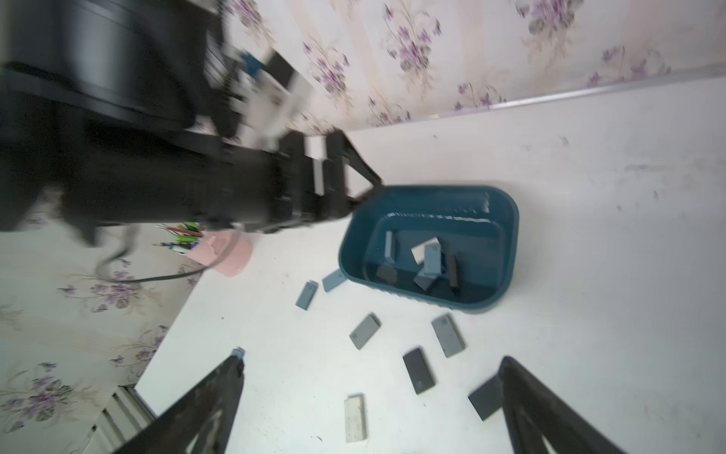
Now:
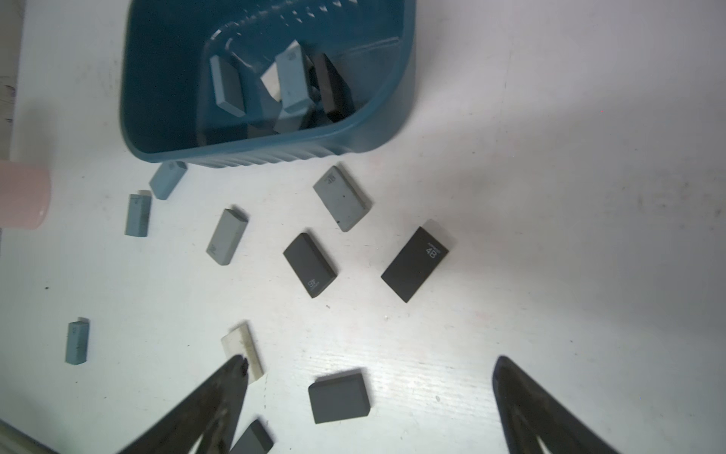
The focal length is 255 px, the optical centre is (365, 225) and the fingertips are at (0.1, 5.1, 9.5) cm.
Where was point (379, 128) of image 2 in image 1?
[481, 309]
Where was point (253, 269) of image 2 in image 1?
[377, 359]
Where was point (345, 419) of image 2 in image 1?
out of view
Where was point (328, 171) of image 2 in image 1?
[442, 316]
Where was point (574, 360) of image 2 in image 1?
out of view
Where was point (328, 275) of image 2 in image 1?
[430, 383]
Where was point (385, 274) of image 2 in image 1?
[470, 396]
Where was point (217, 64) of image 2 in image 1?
[390, 236]
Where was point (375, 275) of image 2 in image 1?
[463, 394]
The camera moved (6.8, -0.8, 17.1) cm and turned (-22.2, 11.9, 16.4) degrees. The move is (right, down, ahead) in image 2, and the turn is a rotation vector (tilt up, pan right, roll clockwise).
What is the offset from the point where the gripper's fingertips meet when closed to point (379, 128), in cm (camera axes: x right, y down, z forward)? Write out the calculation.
Same point in image 1: (481, 309)
Lens distortion: small, but non-square pixels can throw off triangulation
Estimated depth: about 15.5 cm
Right of the camera: about 0.9 cm
Down from the camera: about -5.5 cm
Offset = (right, down, depth) - fingertips = (0.9, -5.5, 15.5) - (0.1, 5.1, 9.5) = (0.8, -10.6, 6.0) cm
Between the fingers? no
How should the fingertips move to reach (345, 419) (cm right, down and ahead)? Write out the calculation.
Same point in image 1: out of view, so can't triangulate
Estimated depth: about 18.7 cm
Right of the camera: about -1.4 cm
Down from the camera: about 13.3 cm
Offset = (right, down, depth) - fingertips = (-1.4, 13.3, 18.7) - (0.1, 5.1, 9.5) = (-1.5, 8.2, 9.2) cm
Between the fingers? no
